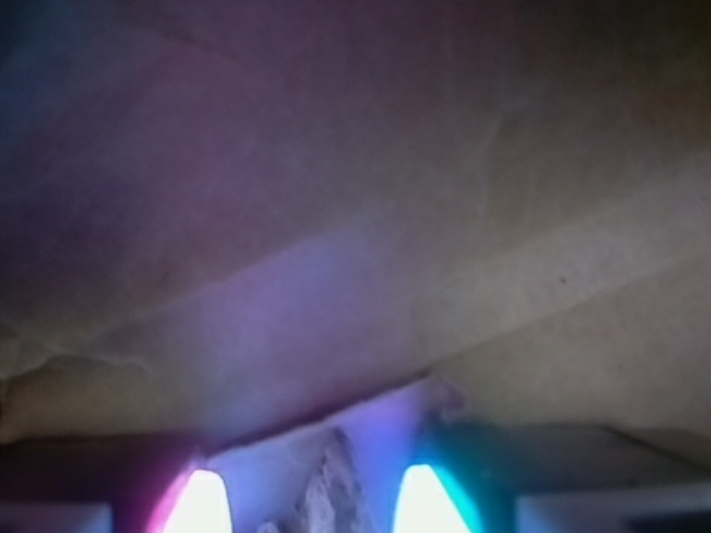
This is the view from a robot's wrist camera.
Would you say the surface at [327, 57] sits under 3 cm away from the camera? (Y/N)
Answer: N
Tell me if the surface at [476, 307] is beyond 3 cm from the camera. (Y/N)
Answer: Y
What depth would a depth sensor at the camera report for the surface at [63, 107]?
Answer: ~4.6 cm
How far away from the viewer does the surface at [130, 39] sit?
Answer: ~4.4 cm
